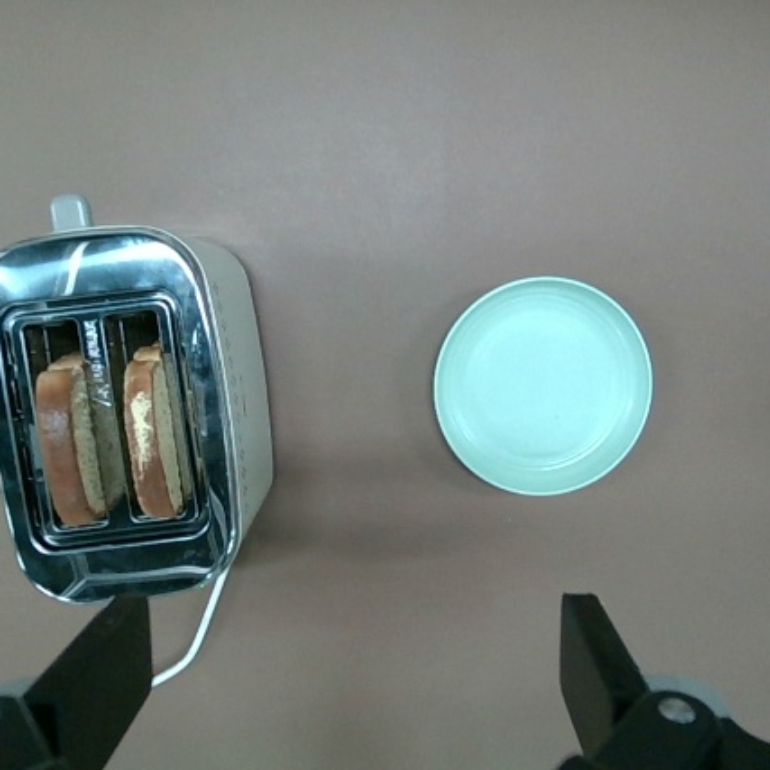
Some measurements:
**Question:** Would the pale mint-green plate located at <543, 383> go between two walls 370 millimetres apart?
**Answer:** yes

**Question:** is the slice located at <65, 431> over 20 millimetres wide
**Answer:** yes

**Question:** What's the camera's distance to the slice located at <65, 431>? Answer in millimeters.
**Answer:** approx. 413 millimetres

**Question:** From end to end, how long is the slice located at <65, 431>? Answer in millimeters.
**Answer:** approx. 103 millimetres

